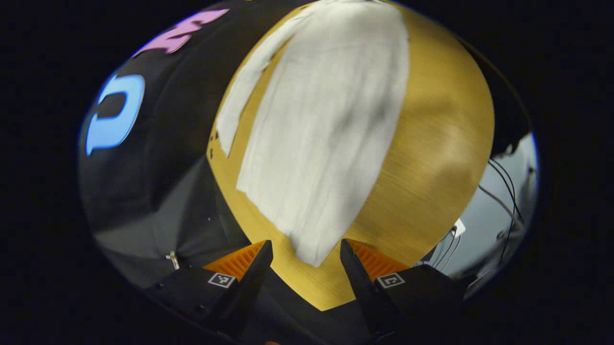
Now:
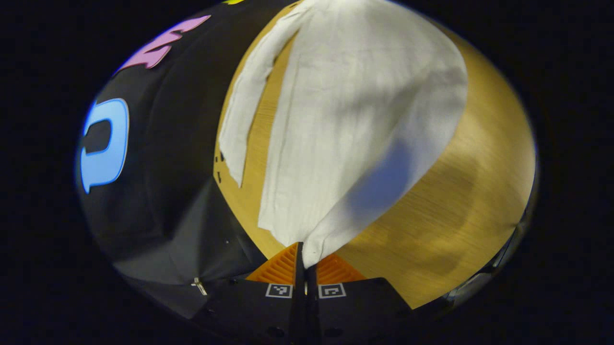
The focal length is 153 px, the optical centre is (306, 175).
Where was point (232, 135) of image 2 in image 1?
[228, 116]
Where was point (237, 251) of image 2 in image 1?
[216, 229]
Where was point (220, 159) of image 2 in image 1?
[215, 137]
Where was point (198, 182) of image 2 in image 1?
[192, 158]
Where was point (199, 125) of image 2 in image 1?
[201, 106]
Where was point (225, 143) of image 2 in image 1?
[222, 122]
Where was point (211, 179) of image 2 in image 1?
[204, 157]
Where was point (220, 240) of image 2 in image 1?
[203, 217]
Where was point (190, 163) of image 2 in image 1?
[187, 140]
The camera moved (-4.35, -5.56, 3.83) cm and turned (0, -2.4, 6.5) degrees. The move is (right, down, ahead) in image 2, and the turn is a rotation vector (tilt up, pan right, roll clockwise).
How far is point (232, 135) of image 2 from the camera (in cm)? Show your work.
Match in image 1: (228, 116)
Lens distortion: too large to triangulate
Estimated depth ≈ 35.8 cm
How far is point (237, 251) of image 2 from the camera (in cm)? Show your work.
Match in image 1: (216, 229)
Lens distortion: too large to triangulate
Estimated depth ≈ 53.7 cm
